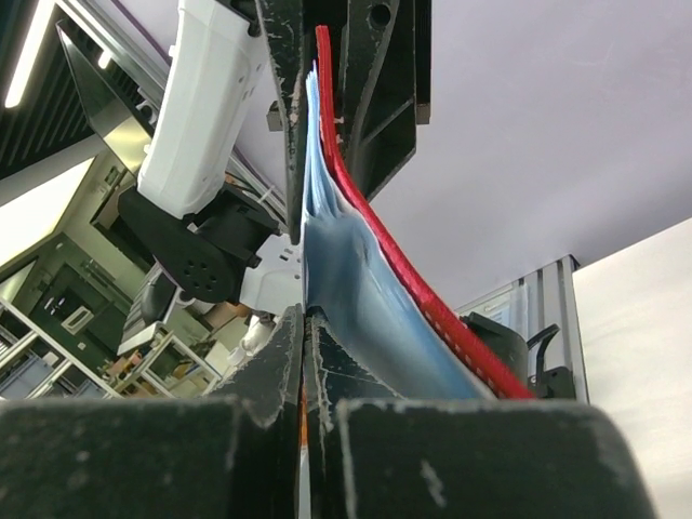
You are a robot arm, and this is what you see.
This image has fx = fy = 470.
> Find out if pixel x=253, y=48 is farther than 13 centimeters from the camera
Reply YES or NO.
YES.
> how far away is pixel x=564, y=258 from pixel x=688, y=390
29.0 centimeters.
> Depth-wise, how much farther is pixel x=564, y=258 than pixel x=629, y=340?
18.6 centimeters.
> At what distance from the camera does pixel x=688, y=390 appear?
40.8 centimeters.
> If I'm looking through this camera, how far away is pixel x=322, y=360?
9.6 centimeters.
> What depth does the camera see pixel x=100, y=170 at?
451.6 centimeters.
